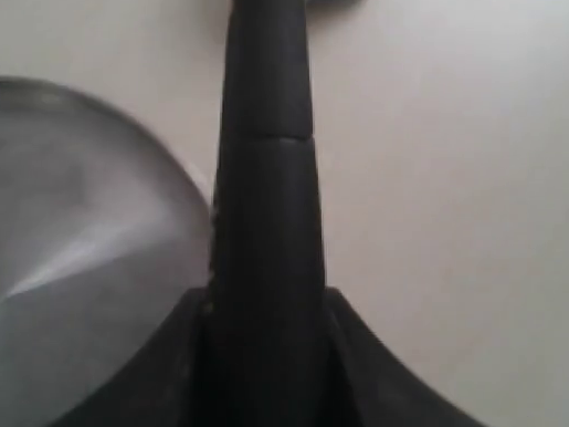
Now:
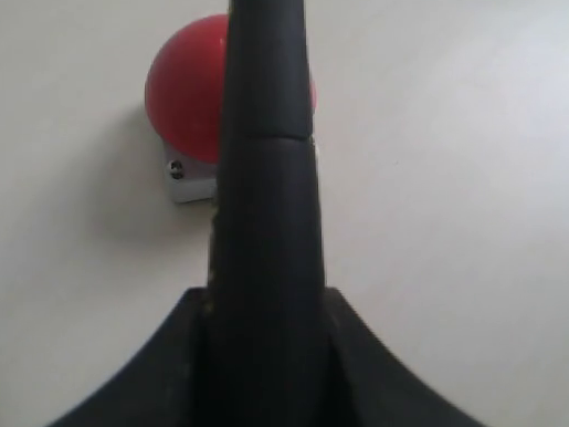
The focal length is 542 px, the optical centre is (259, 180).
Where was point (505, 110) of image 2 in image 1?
out of view
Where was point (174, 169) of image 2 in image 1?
out of view
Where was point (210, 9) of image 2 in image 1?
out of view
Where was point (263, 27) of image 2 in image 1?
moved
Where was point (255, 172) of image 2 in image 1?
moved
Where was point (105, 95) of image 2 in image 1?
out of view
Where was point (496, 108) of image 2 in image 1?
out of view
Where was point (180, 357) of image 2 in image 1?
on the gripper
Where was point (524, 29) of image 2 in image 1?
out of view
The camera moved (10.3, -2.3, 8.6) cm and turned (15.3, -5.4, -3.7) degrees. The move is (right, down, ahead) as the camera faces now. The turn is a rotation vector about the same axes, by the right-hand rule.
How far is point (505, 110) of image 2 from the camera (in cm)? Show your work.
In image 1: out of view, so can't triangulate
Estimated depth: about 34.9 cm
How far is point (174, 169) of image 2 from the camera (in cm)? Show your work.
In image 1: out of view, so can't triangulate
Estimated depth: about 28.2 cm
